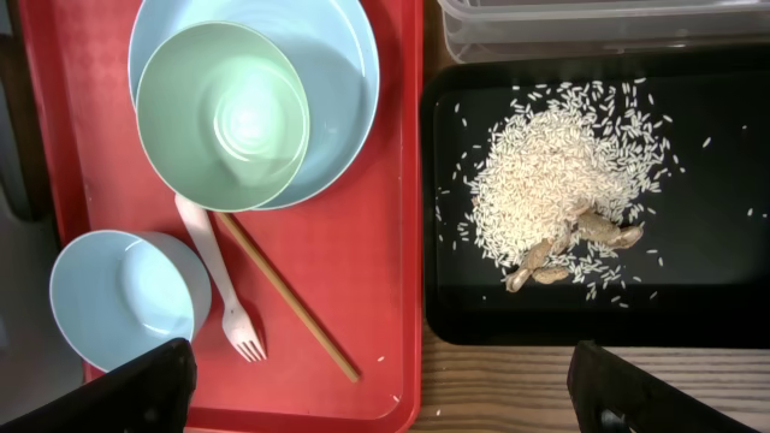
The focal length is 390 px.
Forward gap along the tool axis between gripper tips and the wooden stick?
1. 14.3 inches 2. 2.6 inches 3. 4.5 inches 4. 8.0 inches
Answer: 4. 8.0 inches
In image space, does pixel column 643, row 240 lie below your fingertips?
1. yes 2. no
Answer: 2. no
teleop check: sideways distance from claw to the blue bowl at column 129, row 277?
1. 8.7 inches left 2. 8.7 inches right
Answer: 1. 8.7 inches left
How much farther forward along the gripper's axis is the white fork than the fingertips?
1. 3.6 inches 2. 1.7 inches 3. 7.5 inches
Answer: 3. 7.5 inches
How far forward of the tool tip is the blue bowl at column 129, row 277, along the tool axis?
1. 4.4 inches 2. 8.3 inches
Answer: 2. 8.3 inches
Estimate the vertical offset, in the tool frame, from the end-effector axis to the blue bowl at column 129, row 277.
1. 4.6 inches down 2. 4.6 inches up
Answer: 1. 4.6 inches down
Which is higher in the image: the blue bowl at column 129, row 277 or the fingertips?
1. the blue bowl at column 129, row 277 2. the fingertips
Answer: 1. the blue bowl at column 129, row 277
